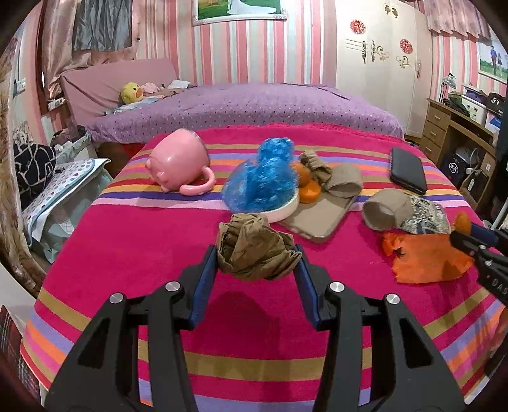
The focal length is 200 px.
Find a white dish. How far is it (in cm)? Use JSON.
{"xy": [283, 211], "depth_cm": 19.6}
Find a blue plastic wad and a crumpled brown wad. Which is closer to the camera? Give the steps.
Blue plastic wad: at (263, 177), depth ≈ 18.4 cm
Crumpled brown wad: at (255, 250), depth ≈ 10.1 cm
Depths: 10.1 < 18.4
Closer to the camera: crumpled brown wad
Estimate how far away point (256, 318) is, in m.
0.131
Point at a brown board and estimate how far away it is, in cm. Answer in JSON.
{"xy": [317, 218], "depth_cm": 21.5}
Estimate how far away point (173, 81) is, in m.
2.270
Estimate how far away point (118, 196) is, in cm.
25.5
